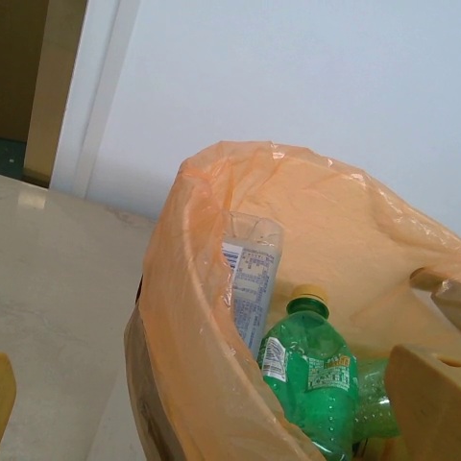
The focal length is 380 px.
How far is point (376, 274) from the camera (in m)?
0.316
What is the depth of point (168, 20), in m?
0.503
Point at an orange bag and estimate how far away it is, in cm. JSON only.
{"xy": [402, 280], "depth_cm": 30.5}
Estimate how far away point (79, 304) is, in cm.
46.9
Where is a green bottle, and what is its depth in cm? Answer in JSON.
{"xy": [375, 420], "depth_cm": 26.1}
